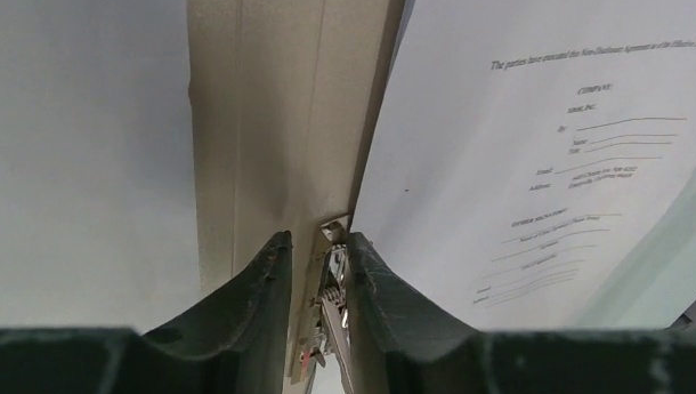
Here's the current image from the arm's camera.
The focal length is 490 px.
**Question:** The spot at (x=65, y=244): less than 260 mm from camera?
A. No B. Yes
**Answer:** B. Yes

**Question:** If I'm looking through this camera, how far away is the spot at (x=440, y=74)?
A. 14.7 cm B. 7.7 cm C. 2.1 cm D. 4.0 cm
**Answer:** A. 14.7 cm

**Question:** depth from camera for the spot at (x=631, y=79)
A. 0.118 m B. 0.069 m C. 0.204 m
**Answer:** C. 0.204 m

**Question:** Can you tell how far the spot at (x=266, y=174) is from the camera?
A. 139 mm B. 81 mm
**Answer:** A. 139 mm

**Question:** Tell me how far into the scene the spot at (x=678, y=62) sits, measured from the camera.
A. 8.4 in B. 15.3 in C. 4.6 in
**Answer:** A. 8.4 in

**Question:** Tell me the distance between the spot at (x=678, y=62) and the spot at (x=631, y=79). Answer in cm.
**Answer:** 2.8 cm

